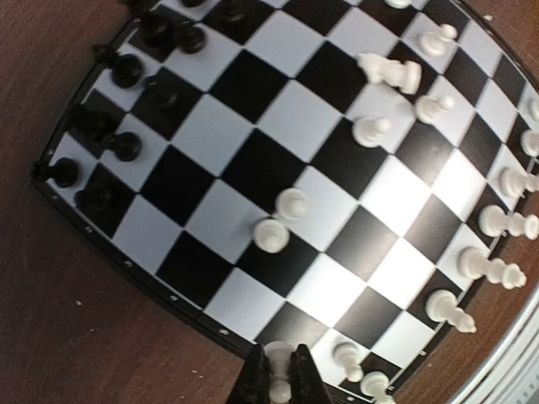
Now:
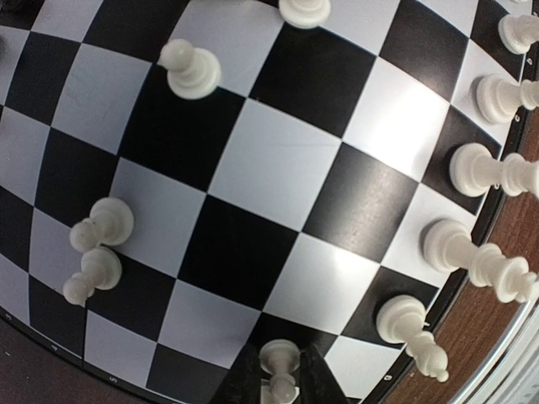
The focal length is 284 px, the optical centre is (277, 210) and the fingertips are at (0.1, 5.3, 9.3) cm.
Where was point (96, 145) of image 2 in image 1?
[291, 150]
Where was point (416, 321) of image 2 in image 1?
[452, 304]
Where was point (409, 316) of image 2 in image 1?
[448, 301]
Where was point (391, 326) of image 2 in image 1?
[436, 307]
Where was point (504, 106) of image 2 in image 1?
[515, 187]
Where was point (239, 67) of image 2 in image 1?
[391, 136]
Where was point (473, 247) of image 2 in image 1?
[489, 262]
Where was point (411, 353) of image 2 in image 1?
[450, 321]
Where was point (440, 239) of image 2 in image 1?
[470, 258]
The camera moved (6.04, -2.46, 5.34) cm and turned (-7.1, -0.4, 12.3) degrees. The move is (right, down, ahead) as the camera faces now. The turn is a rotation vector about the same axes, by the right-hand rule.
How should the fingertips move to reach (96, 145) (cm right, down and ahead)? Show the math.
Match in image 1: (291, 150)
Lens distortion: too large to triangulate
Depth by eye ≈ 7.9 cm
Right of the camera ≈ -6.0 cm
Down from the camera ≈ -2.1 cm
Offset = (right, down, depth) - fingertips = (-6.0, -2.1, 7.9) - (0.1, 5.3, 9.3) = (-6.1, -7.4, -1.4) cm
Would closing now pinch that exact spot? no
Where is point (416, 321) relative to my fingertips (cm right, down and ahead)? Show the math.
Match in image 1: (452, 304)
Lens distortion: significant, but it mostly cancels in the depth
Corrected for the turn = (452, 304) rotated by (7.1, 0.4, -12.3) degrees = (462, 229)
Shift in y = 229 - 321 = -92 px
Pixels from centre = 229 - 210 = 19 px
Depth = (focal length * move down - pixels from centre * move ahead) / shift = (284 * (-2.46) - 19 * 5.34) / (-92) = (-698.64 - 101.46) / (-92) = -800.1 / (-92) = 8.7 cm
Right of the camera ≈ 4.9 cm
Down from the camera ≈ 4.0 cm
Offset = (right, down, depth) - fingertips = (4.9, 4.0, 8.7) - (0.1, 5.3, 9.3) = (4.8, -1.3, -0.6) cm
Would closing now pinch that exact spot? maybe
